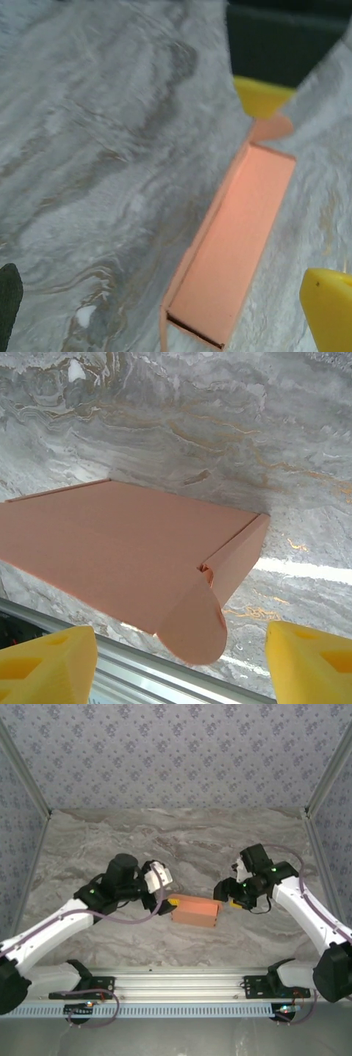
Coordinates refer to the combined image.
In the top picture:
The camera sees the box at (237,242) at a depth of 198 mm.
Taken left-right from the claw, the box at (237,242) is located 56 mm right.
